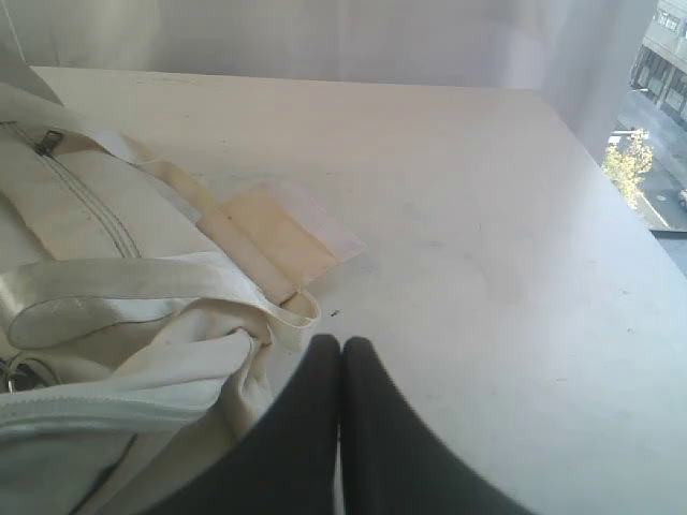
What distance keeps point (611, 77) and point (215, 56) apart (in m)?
0.560

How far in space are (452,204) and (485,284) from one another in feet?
0.344

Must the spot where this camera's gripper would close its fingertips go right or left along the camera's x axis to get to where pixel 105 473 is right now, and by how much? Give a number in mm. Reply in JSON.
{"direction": "left", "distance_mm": 66}

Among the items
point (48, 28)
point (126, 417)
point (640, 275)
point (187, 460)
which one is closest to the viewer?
point (126, 417)

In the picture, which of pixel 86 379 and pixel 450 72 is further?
pixel 450 72

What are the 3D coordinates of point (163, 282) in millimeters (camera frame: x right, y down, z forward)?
(-79, 21, 235)

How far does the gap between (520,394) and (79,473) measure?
0.784 feet

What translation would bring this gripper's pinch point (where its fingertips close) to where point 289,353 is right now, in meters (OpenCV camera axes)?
(-0.031, 0.039, 0.199)

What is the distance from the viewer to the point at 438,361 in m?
0.323

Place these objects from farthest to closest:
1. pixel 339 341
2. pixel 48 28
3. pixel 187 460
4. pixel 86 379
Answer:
pixel 48 28 > pixel 339 341 > pixel 187 460 > pixel 86 379

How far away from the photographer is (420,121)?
1.976 feet

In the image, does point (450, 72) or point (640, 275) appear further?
point (450, 72)

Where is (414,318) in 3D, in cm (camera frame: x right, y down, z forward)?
(4.9, 5.5, 35.2)

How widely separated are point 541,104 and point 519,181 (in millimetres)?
202

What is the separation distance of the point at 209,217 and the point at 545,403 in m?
0.258

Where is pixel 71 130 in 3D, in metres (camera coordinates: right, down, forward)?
(-0.179, -0.070, 0.353)

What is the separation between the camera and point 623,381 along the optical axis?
318mm

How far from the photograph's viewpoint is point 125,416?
14.3cm

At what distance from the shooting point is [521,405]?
300 mm

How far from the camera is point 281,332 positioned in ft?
0.854

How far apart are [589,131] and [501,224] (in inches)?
18.12

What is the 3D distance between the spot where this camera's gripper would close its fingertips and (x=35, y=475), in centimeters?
8.3

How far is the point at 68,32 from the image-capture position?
731mm

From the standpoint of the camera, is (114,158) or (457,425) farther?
(114,158)

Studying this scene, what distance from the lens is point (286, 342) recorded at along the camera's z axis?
0.271 m

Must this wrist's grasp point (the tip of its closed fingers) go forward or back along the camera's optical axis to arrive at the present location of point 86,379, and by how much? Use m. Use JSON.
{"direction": "forward", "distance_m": 0.088}

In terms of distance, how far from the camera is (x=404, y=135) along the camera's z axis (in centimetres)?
57.3
